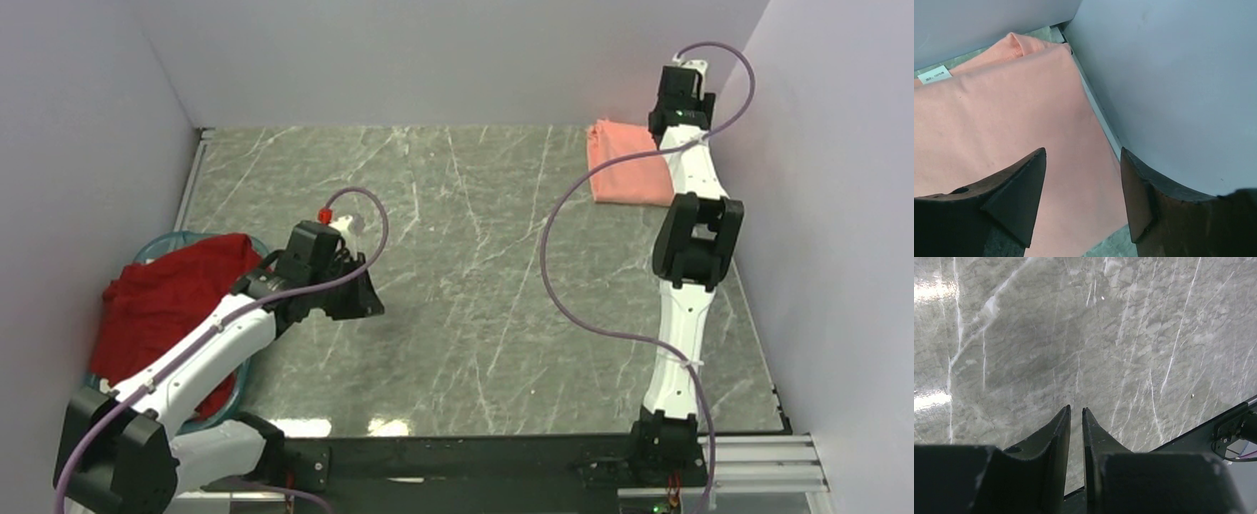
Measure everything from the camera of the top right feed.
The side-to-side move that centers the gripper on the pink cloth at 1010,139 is 70 mm left.
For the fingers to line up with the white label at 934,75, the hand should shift 142 mm left.
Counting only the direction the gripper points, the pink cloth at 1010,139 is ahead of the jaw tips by 36 mm.
